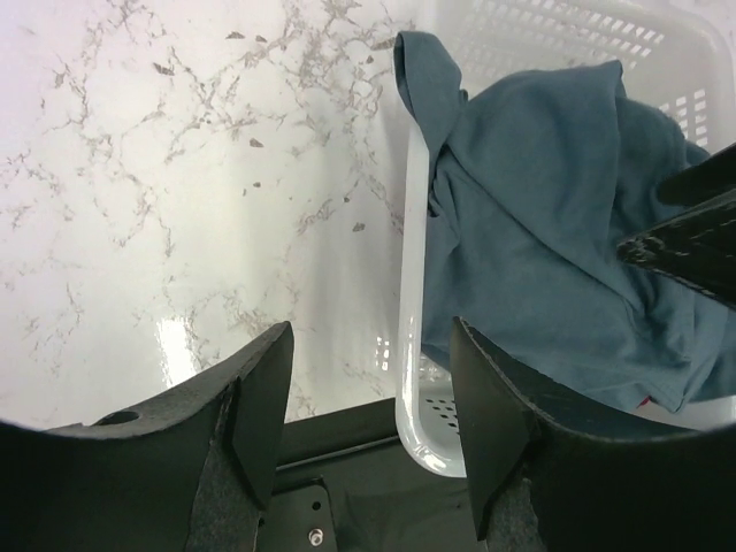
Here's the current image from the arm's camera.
Operator: Which one is less deep in the scene, the spot at (102, 470) or the spot at (307, 435)?
Robot: The spot at (102, 470)
Operator: Which one is less deep in the scene, the spot at (706, 82) or the spot at (242, 498)?
Robot: The spot at (242, 498)
Operator: Which one is less deep in the scene, the spot at (327, 431) or the spot at (420, 237)?
Robot: The spot at (420, 237)
Operator: From the camera, how far is the spot at (45, 81)?
Robot: 12.6 in
